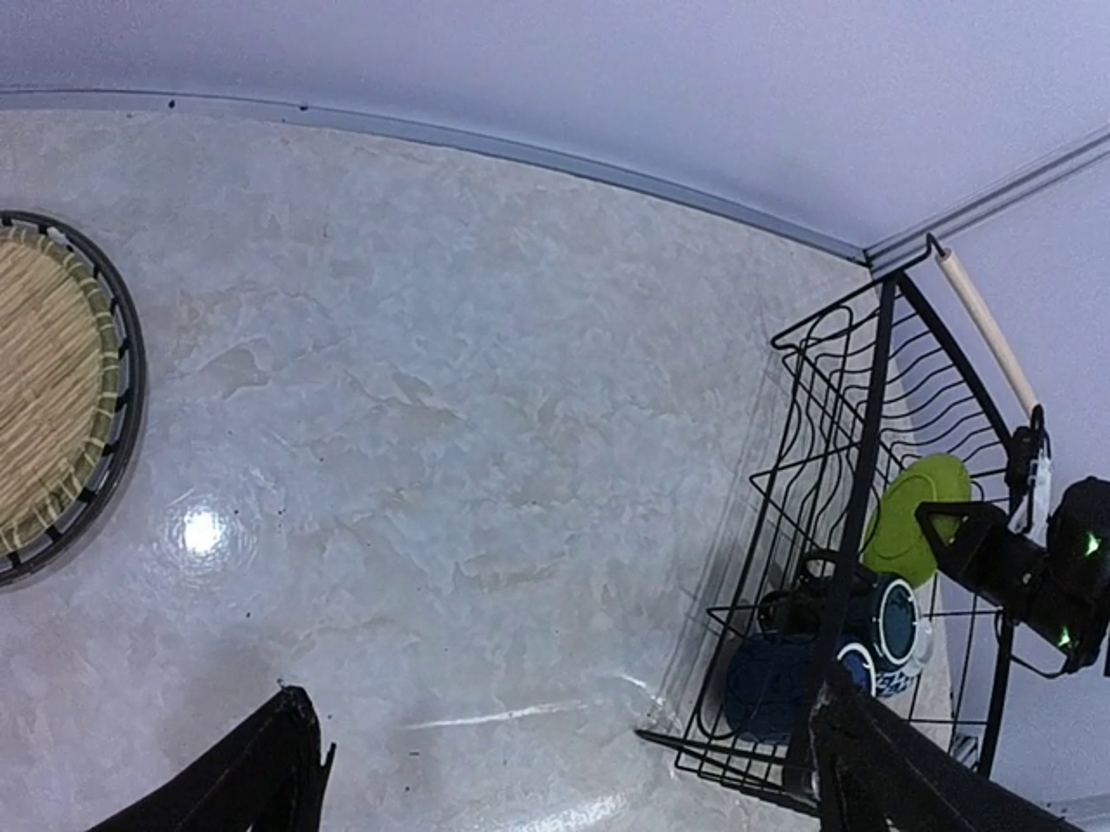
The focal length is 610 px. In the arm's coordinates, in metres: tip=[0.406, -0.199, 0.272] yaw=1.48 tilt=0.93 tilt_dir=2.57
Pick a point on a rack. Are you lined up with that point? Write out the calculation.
Rack: pixel (885, 368)
Going straight down, the gripper lands at: (315, 647)
Error right in the picture ≈ 0.340 m
Error up in the picture ≈ 0.176 m
Picture right, in the arm's axes = (cos(yaw), sin(yaw)) = (cos(1.48), sin(1.48)) = (0.091, 0.996)
Picture up, in the arm's axes = (-sin(yaw), cos(yaw)) = (-0.996, 0.091)
Move = error right × picture right + error up × picture up = 0.340 × (0.091, 0.996) + 0.176 × (-0.996, 0.091) = (-0.144, 0.355) m
New position = tip + move = (0.406, -0.199) + (-0.144, 0.355) = (0.262, 0.156) m
Length of the move = √((-0.144)² + 0.355²) = 0.383 m
Lined up (within 0.02 m)? 0.383 ≥ 0.02, so no
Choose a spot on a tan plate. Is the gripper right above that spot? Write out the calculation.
Tan plate: pixel (59, 342)
Going straight down, the gripper lands at: (315, 647)
Error right in the picture ≈ -0.160 m
Error up in the picture ≈ 0.138 m
Picture right, in the arm's axes = (cos(yaw), sin(yaw)) = (cos(1.48), sin(1.48)) = (0.091, 0.996)
Picture up, in the arm's axes = (-sin(yaw), cos(yaw)) = (-0.996, 0.091)
Move = error right × picture right + error up × picture up = -0.160 × (0.091, 0.996) + 0.138 × (-0.996, 0.091) = (-0.152, -0.147) m
New position = tip + move = (0.406, -0.199) + (-0.152, -0.147) = (0.254, -0.346) m
Length of the move = √((-0.152)² + (-0.147)²) = 0.211 m
Lined up (within 0.02 m)? 0.211 ≥ 0.02, so no
